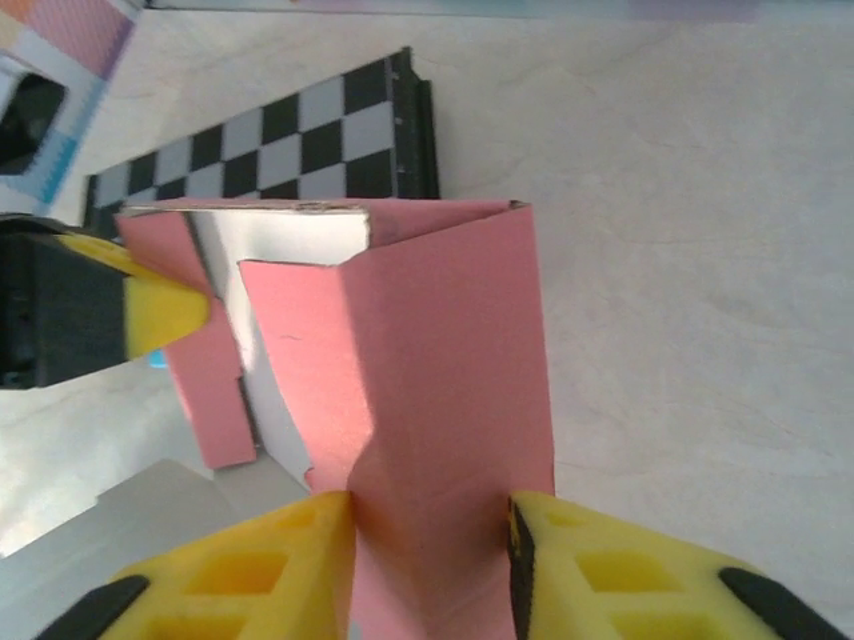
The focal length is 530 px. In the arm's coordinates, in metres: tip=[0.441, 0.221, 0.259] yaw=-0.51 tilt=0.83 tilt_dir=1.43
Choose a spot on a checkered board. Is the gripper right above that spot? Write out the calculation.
Checkered board: pixel (351, 136)
Going straight down, the gripper lands at: (429, 519)
Gap right in the image: about -0.137 m
Gap up in the image: about 0.256 m
Image right, in the arm's axes = (cos(yaw), sin(yaw)) = (cos(-0.51), sin(-0.51)) = (0.873, -0.488)
Image up, in the arm's axes = (-sin(yaw), cos(yaw)) = (0.488, 0.873)
Move = gap right * image right + gap up * image up = -0.137 * (0.873, -0.488) + 0.256 * (0.488, 0.873) = (0.005, 0.290) m
New position = tip + move = (0.441, 0.221) + (0.005, 0.290) = (0.446, 0.511) m
Distance to move = sqrt(0.005^2 + 0.290^2) = 0.290 m
Lined up (within 0.02 m)? 0.290 >= 0.02, so no
